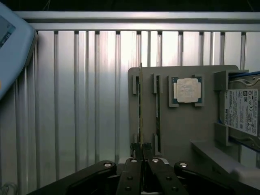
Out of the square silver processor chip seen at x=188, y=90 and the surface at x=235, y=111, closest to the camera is the surface at x=235, y=111.
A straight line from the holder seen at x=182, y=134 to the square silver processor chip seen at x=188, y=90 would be 8.3 centimetres long.
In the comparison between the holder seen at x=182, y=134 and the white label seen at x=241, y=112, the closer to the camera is the white label.
